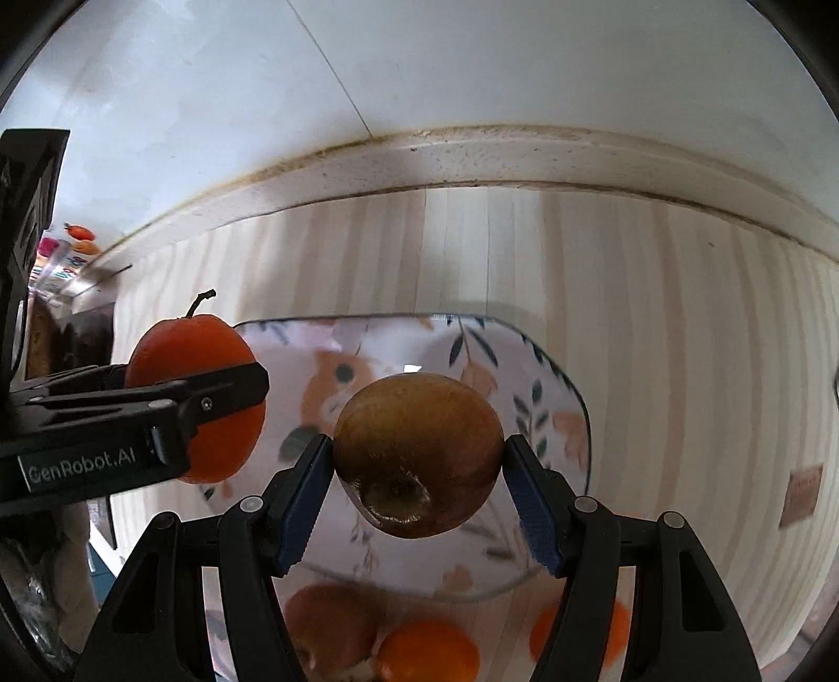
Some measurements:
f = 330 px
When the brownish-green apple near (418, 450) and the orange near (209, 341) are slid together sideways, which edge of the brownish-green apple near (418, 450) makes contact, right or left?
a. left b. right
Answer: a
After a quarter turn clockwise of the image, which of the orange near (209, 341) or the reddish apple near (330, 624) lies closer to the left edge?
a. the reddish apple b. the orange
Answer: a
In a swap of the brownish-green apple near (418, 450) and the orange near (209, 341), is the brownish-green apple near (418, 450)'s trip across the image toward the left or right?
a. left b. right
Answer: a
